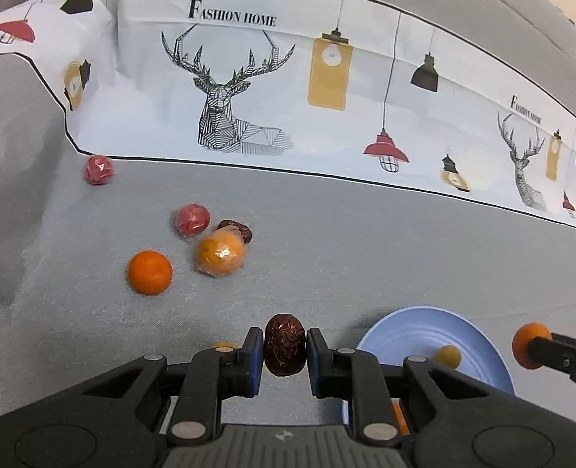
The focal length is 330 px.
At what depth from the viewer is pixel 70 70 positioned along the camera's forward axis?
27.1cm

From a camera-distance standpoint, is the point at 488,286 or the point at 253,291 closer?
the point at 253,291

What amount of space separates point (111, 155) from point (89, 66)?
12.7 cm

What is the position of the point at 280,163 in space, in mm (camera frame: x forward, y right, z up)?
(412, -9, 91)

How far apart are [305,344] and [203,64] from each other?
42.1cm

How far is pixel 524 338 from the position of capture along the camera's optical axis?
0.190 m

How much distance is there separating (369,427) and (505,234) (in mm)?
533

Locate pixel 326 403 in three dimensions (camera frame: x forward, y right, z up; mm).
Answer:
(234, 31, -135)

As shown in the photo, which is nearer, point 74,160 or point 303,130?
point 74,160

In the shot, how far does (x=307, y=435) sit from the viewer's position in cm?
5.6

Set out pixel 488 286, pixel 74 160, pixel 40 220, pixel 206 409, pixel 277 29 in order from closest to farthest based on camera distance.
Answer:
1. pixel 206 409
2. pixel 40 220
3. pixel 74 160
4. pixel 488 286
5. pixel 277 29

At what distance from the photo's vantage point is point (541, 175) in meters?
0.599

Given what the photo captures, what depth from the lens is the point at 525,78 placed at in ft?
1.630

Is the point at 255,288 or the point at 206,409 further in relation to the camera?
the point at 255,288

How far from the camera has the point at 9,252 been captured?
7.97 inches

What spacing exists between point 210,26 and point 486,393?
0.495 metres

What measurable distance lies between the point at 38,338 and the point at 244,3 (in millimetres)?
474

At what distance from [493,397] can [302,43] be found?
0.492 meters

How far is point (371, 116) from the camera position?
479mm

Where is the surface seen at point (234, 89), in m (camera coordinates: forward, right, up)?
(0.428, -0.074, 0.205)

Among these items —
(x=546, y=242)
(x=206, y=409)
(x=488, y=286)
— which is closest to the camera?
(x=206, y=409)

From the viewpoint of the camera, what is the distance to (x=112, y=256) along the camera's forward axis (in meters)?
0.269

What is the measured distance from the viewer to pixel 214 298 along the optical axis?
272 millimetres
